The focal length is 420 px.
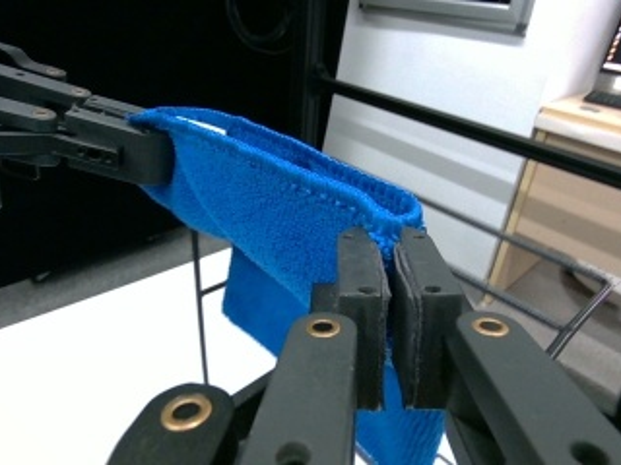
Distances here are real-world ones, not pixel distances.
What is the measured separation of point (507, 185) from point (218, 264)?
108.1 cm

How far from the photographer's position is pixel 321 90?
151.1 cm

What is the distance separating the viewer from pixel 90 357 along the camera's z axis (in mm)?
473

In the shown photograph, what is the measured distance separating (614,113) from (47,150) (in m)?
1.435

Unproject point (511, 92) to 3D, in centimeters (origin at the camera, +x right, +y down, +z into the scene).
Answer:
(61.1, -42.8, 123.2)

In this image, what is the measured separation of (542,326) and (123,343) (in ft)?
4.722

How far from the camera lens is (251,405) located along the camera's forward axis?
0.064 m

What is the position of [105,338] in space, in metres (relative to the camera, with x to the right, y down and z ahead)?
(-0.232, 0.121, 0.498)

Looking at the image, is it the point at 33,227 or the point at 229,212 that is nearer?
the point at 229,212

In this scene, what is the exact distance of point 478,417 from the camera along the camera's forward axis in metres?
0.063

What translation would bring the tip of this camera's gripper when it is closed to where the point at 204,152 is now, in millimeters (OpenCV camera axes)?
(-57, -37, 53)

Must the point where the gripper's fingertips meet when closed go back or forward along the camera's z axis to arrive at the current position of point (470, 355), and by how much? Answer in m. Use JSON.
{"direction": "back", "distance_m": 0.050}

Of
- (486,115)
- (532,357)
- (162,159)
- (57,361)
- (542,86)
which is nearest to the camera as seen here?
(532,357)

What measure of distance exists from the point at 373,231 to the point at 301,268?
3.5cm

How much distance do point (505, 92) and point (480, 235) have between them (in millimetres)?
498

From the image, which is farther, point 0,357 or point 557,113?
point 557,113

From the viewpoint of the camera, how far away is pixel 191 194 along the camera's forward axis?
182 millimetres

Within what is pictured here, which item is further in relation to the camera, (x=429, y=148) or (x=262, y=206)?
(x=429, y=148)

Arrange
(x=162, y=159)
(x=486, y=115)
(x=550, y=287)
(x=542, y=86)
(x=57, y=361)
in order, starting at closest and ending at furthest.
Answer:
(x=162, y=159) < (x=57, y=361) < (x=542, y=86) < (x=486, y=115) < (x=550, y=287)

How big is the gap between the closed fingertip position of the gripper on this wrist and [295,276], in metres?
0.037

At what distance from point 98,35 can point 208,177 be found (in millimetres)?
1254

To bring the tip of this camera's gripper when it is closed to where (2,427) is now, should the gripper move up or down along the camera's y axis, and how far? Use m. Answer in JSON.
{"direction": "down", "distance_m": 0.169}

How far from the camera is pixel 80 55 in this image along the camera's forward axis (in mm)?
1173

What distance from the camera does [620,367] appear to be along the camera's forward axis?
1300mm

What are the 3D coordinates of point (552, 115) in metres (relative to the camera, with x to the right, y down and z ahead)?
(0.700, -0.341, 1.165)

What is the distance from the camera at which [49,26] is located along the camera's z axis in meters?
1.105

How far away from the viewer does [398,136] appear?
5.376 feet
